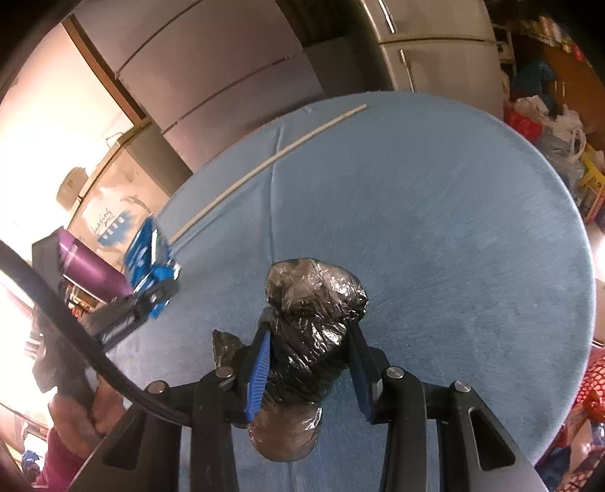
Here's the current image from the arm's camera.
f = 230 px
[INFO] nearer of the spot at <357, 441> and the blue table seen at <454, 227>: The spot at <357, 441>.
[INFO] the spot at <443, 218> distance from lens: 19.6 centimetres.
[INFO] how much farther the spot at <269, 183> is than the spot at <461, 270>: 19.4 centimetres.
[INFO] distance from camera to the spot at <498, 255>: 15.1 centimetres.
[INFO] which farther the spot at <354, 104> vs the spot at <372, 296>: The spot at <354, 104>.
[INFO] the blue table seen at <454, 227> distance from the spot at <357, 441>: 19.9 centimetres.
